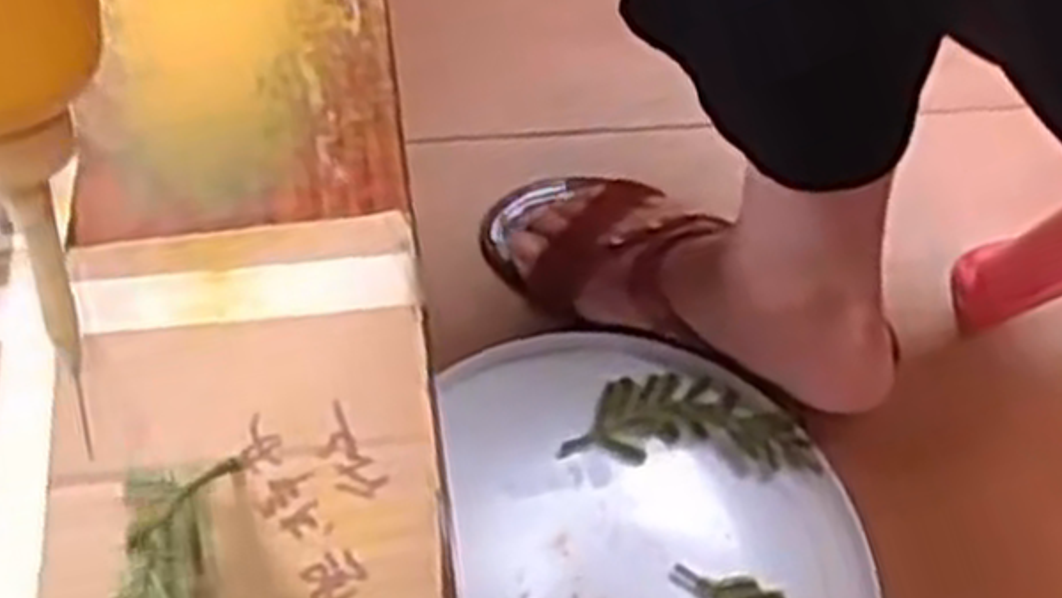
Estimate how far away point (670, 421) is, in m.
0.75
